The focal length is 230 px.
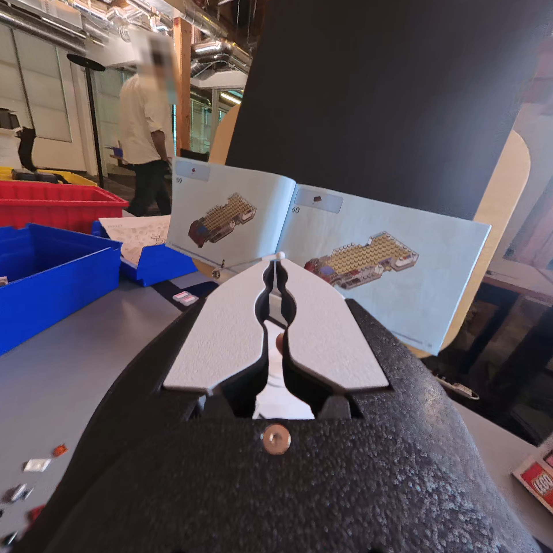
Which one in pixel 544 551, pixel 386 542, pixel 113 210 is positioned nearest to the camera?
pixel 386 542

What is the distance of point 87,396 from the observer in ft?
0.948

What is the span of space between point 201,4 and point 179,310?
4837mm

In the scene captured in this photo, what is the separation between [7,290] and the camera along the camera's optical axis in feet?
0.975

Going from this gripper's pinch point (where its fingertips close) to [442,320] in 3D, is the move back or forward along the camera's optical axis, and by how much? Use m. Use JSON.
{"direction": "forward", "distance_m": 0.073}

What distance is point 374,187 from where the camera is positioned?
0.783 feet

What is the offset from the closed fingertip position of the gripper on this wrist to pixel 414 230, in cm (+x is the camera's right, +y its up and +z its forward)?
(13.5, 3.6, 8.2)

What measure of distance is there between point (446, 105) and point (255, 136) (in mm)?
200

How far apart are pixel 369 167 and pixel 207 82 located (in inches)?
248.08

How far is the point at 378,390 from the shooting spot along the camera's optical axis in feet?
0.207

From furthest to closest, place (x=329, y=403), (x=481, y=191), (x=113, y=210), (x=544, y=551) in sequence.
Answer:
(x=113, y=210), (x=544, y=551), (x=481, y=191), (x=329, y=403)

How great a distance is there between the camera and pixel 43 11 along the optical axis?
3773 mm

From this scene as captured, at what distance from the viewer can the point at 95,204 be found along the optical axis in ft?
2.084

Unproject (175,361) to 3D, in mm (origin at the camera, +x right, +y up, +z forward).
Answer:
(-31, -26, 70)

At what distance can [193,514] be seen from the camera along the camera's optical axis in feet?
0.131

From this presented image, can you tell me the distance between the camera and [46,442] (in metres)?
0.240

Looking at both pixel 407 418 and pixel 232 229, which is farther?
pixel 232 229

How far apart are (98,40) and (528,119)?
678.2 centimetres

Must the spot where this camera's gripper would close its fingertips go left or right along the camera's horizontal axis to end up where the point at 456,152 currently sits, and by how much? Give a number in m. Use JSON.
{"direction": "right", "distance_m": 0.167}

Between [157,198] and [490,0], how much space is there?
296.6 cm

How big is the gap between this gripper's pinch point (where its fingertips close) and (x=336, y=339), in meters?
0.075

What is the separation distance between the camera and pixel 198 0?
127.09 inches

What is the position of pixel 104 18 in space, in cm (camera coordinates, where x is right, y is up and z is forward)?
(-275.7, 415.5, 372.9)

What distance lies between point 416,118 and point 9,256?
28.20 inches

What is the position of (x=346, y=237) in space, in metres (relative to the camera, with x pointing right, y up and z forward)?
(0.075, 0.041, 0.246)

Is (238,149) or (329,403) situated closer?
(329,403)

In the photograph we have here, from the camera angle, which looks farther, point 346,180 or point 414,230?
point 346,180
